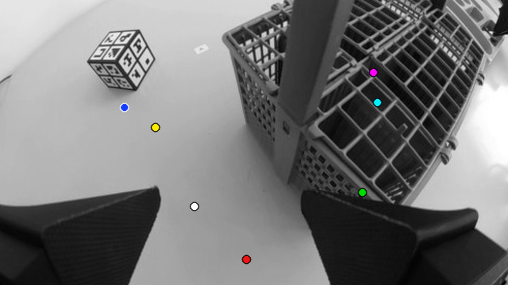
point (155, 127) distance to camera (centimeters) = 26
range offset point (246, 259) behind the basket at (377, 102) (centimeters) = 7
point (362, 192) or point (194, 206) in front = point (362, 192)
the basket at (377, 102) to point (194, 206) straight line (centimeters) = 18
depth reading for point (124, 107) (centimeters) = 27
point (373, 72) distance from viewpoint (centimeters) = 13
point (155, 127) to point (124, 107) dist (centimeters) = 6
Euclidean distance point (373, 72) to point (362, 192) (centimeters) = 8
